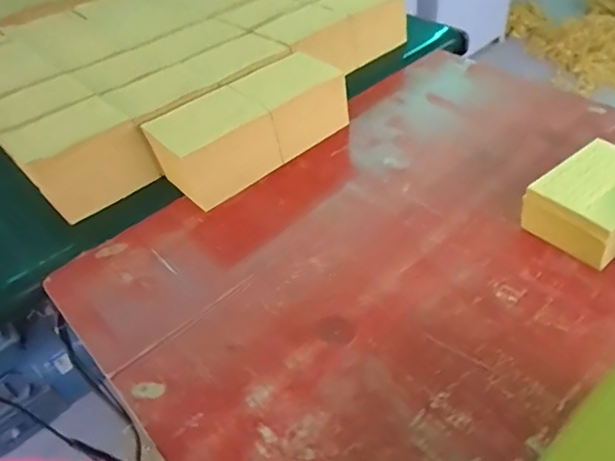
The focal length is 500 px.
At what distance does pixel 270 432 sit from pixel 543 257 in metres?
0.407

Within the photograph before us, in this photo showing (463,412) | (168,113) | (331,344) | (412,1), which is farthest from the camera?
(412,1)

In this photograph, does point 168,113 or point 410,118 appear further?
point 410,118

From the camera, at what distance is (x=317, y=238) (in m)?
0.716

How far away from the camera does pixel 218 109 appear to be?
83.2cm

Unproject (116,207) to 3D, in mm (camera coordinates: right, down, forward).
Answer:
(-315, -38, 843)

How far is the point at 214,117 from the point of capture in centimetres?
82.8

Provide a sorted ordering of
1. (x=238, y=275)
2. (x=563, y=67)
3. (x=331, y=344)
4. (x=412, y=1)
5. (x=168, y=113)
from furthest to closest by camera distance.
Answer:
(x=563, y=67), (x=412, y=1), (x=168, y=113), (x=238, y=275), (x=331, y=344)

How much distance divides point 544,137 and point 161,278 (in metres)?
0.656

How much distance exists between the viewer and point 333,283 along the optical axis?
65.6 centimetres

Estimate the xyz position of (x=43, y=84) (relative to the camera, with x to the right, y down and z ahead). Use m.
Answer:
(-0.458, -0.253, 0.890)

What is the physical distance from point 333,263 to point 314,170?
0.723 feet

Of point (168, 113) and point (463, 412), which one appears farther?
point (168, 113)

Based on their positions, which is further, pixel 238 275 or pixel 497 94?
pixel 497 94

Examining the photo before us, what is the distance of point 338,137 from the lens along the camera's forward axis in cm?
89.4

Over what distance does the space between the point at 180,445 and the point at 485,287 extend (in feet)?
1.301

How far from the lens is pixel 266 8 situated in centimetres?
110.2

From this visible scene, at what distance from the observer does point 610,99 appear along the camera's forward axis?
7.572 feet

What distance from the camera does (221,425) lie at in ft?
1.753

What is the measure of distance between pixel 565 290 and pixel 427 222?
0.666 ft

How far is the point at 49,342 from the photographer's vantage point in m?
1.165

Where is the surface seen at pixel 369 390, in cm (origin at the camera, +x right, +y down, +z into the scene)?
(6.8, 17.4, 53.8)

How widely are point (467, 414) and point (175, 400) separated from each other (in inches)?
12.45
